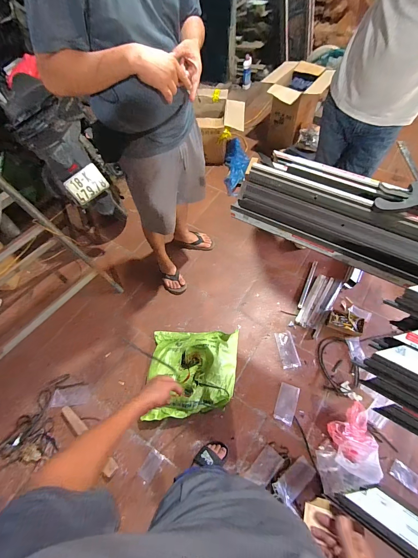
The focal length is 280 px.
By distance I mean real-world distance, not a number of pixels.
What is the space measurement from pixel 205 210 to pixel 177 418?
4.584ft

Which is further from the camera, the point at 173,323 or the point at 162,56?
the point at 173,323

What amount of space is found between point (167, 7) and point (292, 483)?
69.30 inches

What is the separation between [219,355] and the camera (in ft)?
4.490

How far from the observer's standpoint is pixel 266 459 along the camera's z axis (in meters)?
1.220

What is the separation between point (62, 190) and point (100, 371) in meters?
1.093

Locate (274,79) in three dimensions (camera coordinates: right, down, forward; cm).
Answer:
(48.2, -147.0, 203.3)

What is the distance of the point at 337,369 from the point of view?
55.83 inches

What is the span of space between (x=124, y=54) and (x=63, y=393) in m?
1.445

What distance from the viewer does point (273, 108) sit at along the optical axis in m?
2.028

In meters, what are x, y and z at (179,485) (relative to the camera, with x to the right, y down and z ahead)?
(-0.056, 0.393, 0.526)

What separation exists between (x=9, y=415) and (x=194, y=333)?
985 mm

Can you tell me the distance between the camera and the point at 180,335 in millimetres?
1522

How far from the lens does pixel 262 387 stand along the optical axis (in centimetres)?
138.5

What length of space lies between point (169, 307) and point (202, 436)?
0.692 metres

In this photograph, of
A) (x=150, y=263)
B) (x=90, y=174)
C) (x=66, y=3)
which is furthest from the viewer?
(x=150, y=263)

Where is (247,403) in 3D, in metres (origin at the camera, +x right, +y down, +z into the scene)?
(0.188, 0.610, 1.357)

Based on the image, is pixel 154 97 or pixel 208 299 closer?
pixel 154 97

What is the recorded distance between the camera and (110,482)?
3.874ft

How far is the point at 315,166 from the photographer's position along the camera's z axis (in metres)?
0.814

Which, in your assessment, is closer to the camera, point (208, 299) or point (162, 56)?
point (162, 56)

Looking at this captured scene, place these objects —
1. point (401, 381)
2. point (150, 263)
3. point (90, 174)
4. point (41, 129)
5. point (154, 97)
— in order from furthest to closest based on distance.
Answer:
point (150, 263)
point (90, 174)
point (41, 129)
point (154, 97)
point (401, 381)

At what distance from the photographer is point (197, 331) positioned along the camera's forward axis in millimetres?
1553
